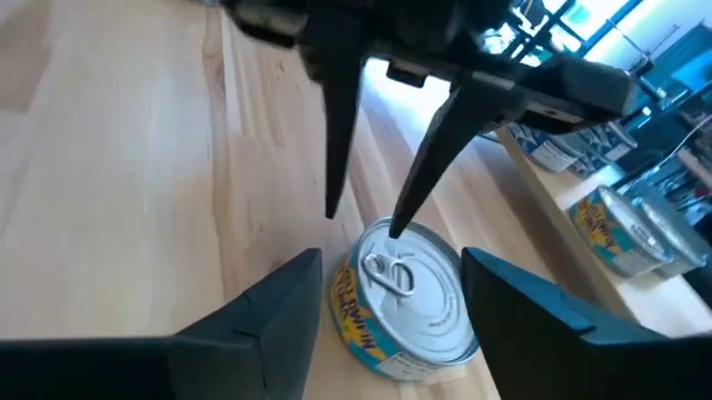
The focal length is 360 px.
The blue yellowfin tuna tin at [616, 232] gets reached by a sideways scan starting at the image centre if the scan goes which way, left or right? -> Right
Which thirds line would the blue yellowfin tuna tin at [616, 232] have to cross the centre of the frame to reach: left or right? -> Left
